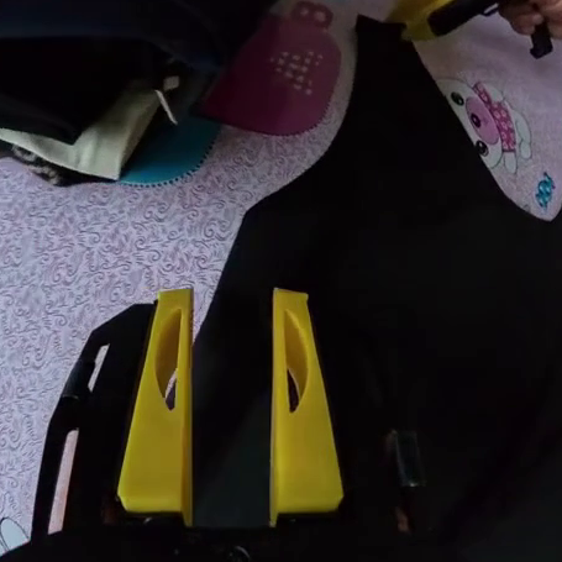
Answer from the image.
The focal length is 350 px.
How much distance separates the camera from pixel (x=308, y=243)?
Depth: 9 in.
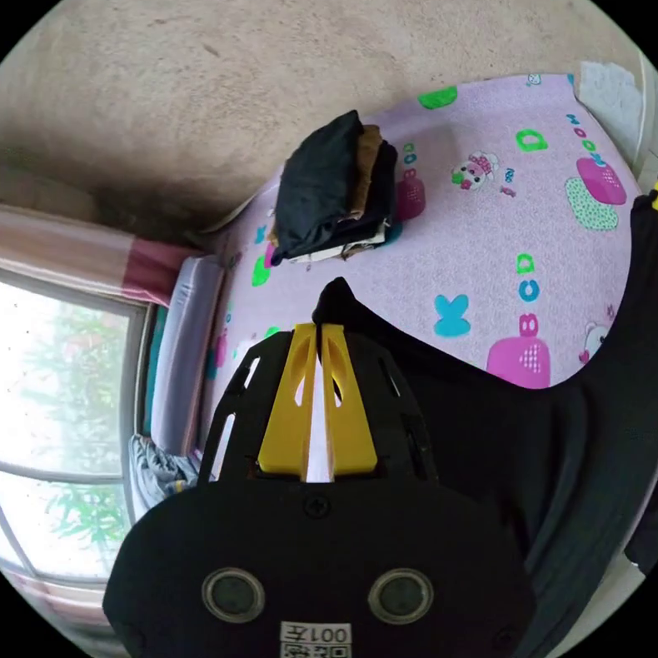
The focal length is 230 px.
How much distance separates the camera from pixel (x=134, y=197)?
Depth: 39 in.
